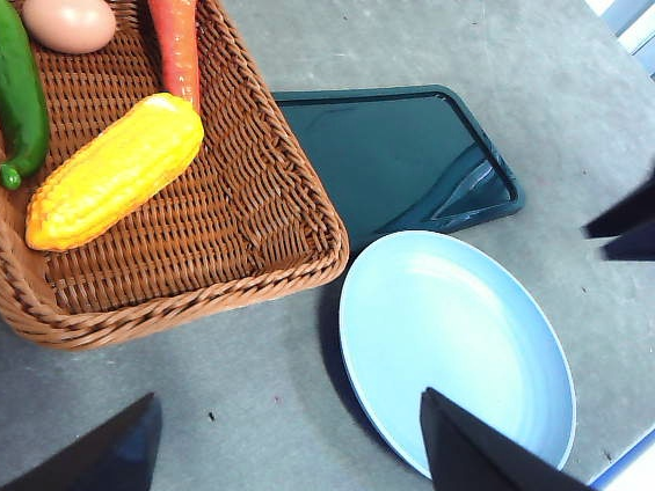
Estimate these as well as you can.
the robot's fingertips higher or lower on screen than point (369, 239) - Lower.
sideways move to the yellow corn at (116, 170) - Left 10 cm.
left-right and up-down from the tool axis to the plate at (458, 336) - Right 13 cm and down 12 cm.
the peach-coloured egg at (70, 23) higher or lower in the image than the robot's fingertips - Higher.
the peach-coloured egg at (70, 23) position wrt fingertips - Left 15 cm, up 11 cm and forward 29 cm.
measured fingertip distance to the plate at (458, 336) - 32 cm.
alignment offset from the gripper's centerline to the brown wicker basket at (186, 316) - Left 5 cm and down 4 cm.
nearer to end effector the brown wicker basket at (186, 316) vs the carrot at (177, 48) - The brown wicker basket.
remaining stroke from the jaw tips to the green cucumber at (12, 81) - 23 cm.
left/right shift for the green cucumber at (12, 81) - Left 17 cm.
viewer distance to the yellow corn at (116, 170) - 30 cm.
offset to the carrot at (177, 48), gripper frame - Left 8 cm, up 9 cm and forward 30 cm.
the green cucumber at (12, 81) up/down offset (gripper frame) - Up 7 cm.
